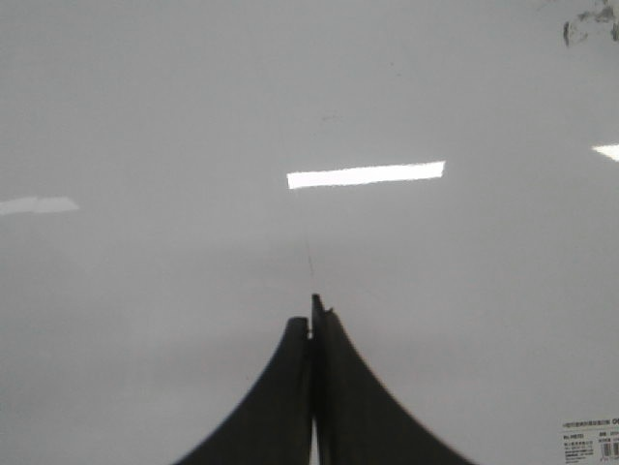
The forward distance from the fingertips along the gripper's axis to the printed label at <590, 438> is one hundred twenty-nine millimetres.
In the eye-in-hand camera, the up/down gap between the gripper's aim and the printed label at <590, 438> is one hundred fifty-four millimetres down.
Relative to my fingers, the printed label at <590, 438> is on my right.
